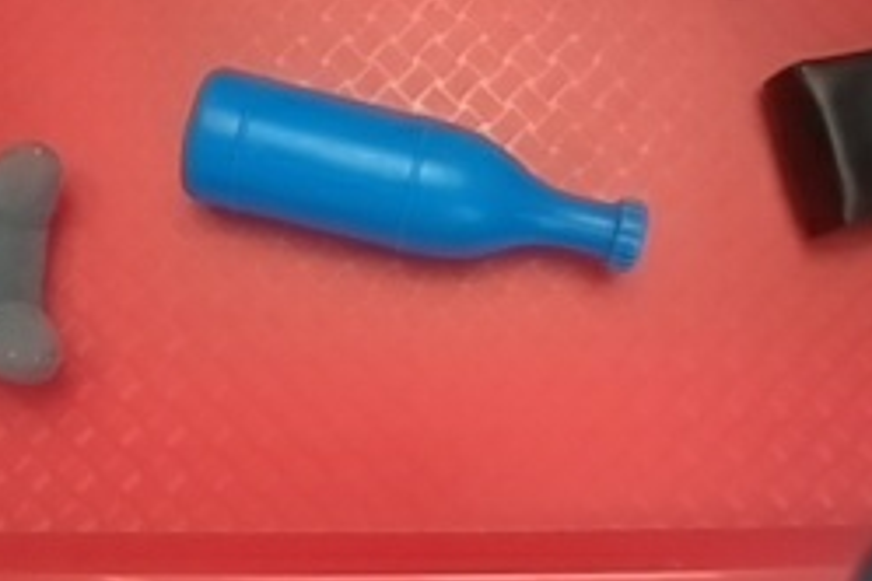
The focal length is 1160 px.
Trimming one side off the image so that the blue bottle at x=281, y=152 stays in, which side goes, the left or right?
right
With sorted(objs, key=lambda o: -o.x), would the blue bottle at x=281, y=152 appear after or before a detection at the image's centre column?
after
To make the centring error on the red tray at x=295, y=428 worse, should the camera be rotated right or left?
right
